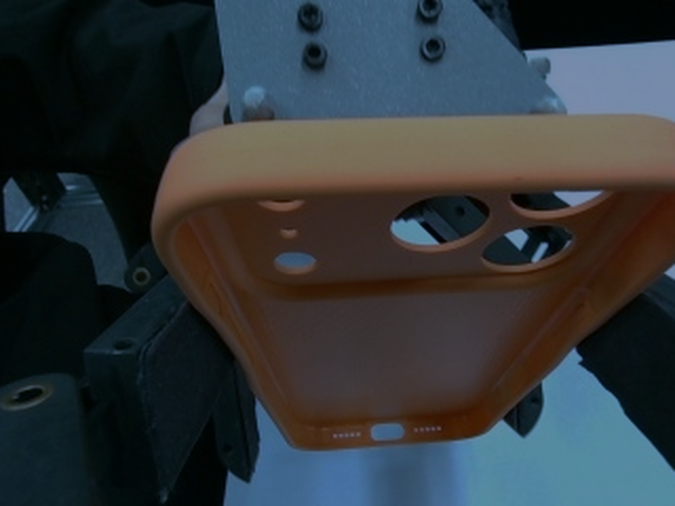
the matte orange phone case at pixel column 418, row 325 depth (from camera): 9 centimeters
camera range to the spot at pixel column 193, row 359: 8 centimeters
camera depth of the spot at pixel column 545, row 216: 6 centimeters
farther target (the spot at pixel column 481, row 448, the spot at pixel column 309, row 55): the spot at pixel column 481, row 448
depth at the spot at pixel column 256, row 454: 15 centimeters
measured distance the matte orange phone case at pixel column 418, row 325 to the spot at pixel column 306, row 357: 3 centimeters
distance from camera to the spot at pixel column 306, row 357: 10 centimeters
